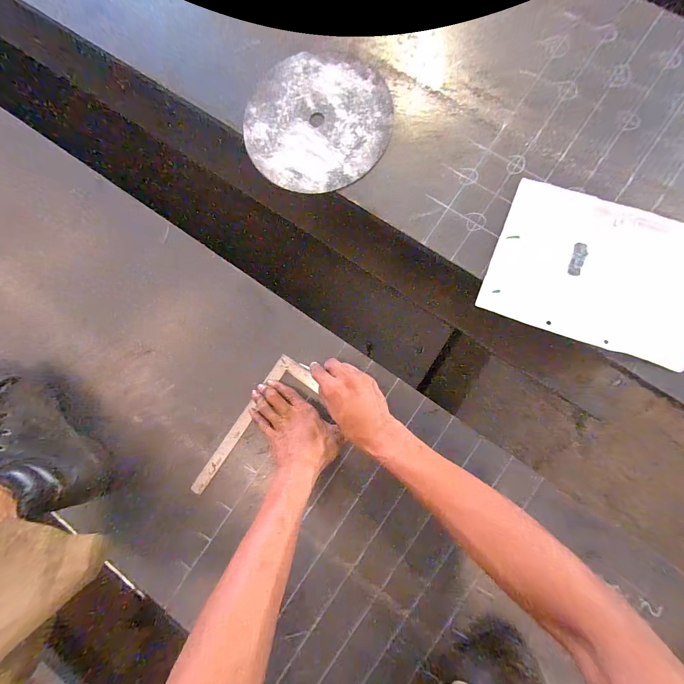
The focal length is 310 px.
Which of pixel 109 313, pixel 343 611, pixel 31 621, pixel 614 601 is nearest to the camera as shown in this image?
pixel 614 601

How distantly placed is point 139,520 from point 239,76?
2.508 ft

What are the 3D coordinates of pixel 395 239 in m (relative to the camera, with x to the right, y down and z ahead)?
(0.086, -0.163, 0.497)

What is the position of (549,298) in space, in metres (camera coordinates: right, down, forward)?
(0.303, -0.063, 0.458)

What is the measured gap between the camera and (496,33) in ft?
1.616

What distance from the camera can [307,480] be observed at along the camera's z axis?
36.3 centimetres

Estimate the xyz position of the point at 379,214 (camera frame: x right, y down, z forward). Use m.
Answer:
(0.059, -0.204, 0.500)

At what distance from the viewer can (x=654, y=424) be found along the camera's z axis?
422 millimetres

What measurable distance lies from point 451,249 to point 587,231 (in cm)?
18.8

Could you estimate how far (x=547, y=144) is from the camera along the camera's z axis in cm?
46.4

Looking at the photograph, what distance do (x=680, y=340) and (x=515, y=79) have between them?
450mm

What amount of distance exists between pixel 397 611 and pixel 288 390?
0.349 metres

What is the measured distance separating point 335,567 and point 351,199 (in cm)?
56.9

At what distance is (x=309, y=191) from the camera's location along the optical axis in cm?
50.8

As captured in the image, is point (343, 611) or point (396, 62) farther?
point (396, 62)

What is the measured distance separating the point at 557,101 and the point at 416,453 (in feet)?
1.768

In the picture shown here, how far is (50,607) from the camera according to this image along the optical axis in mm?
350

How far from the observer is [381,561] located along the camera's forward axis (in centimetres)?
46.8

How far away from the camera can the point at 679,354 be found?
43.0 centimetres

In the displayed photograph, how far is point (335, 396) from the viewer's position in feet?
1.279

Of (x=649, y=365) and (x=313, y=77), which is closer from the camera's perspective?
(x=649, y=365)

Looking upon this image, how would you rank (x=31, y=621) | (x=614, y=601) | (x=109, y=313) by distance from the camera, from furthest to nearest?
1. (x=109, y=313)
2. (x=31, y=621)
3. (x=614, y=601)

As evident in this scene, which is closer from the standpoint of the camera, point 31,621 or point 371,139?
point 31,621
